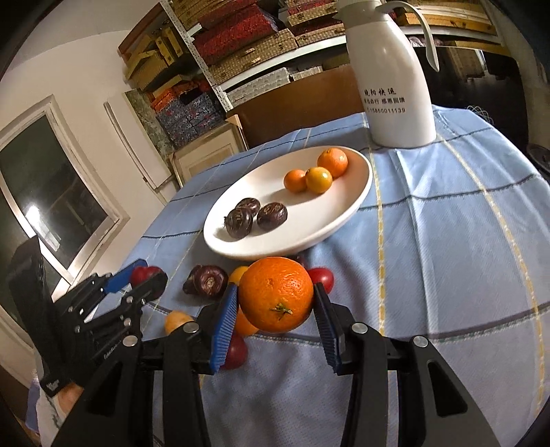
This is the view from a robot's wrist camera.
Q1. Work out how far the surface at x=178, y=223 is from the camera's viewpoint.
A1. That's 47.5 centimeters.

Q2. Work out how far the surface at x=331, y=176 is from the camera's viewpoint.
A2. That's 28.0 centimeters.

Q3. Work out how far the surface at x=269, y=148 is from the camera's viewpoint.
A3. That's 58.0 centimeters.

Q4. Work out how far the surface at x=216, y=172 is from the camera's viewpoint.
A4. That's 64.1 centimeters.

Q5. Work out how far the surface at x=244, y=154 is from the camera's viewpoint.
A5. That's 64.6 centimeters.

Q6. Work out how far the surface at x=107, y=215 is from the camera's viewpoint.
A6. That's 110.3 centimeters.

